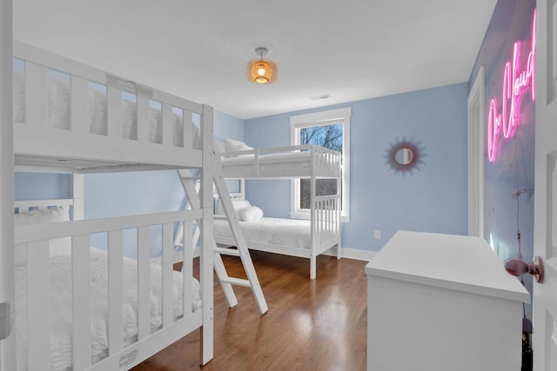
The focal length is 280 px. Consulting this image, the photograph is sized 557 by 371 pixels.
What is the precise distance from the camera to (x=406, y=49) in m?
2.23

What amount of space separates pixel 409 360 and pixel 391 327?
0.36 ft

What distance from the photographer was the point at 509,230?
1.40m

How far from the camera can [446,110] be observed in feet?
10.0

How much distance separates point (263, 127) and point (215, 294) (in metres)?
2.72

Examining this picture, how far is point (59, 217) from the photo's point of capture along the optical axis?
2.07 meters

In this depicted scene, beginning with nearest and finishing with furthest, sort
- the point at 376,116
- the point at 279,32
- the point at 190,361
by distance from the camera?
the point at 190,361, the point at 279,32, the point at 376,116

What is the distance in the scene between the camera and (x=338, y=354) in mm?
1555

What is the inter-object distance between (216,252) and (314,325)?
0.85 meters

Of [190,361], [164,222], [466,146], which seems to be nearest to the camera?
[164,222]

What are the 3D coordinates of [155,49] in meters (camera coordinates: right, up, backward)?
(-0.97, 1.08, -2.17)

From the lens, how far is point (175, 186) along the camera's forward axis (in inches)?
140

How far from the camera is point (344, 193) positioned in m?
3.72

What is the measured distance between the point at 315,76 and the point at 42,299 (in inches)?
104

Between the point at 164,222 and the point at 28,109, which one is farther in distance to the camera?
the point at 164,222

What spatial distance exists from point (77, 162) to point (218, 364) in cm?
141

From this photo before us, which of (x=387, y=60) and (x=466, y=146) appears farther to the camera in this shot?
(x=466, y=146)

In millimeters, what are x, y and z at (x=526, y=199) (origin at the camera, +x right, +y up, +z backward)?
(1030, -58, -1146)

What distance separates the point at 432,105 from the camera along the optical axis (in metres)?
3.12

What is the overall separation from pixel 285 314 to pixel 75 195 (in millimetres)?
2064

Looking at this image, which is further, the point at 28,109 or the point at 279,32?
the point at 279,32

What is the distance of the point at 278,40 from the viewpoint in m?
2.06

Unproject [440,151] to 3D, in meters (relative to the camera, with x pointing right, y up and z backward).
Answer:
(1.82, 0.38, -3.09)
